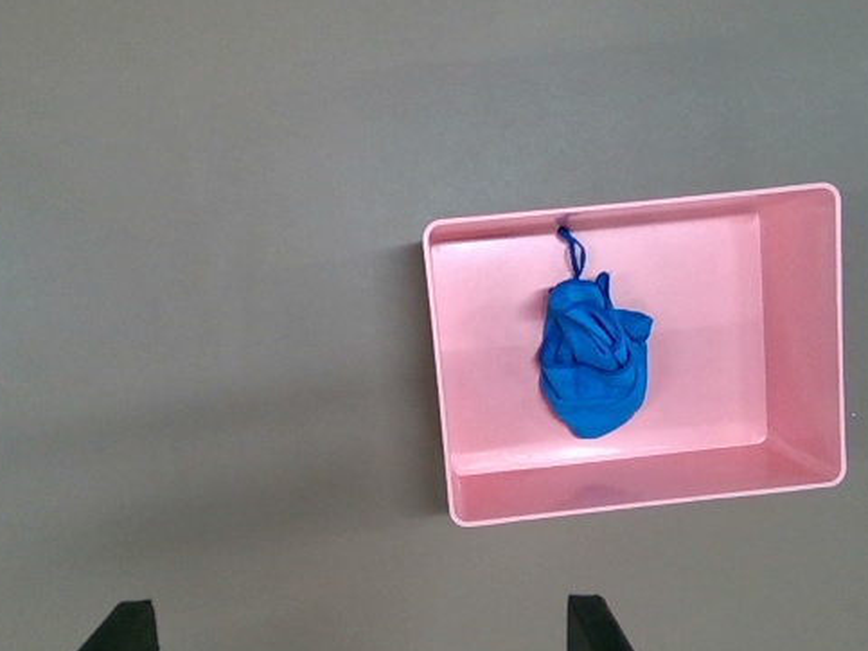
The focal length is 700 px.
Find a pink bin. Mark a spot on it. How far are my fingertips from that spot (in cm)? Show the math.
Where the fingertips would meet: at (362, 610), depth ≈ 16.4 cm
Pink bin: at (734, 272), depth ≈ 62.2 cm
Forward = object depth - fingertip depth = 62.2 - 16.4 = 45.8 cm
Right of the fingertips ≈ 30.3 cm
Down from the fingertips ≈ -13.6 cm
Distance = √(forward² + right² + down²) = √(45.8² + 30.3² + (-13.6)²) = 56.6 cm
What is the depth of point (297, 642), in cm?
66.2
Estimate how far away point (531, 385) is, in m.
0.632
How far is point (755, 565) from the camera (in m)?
0.661
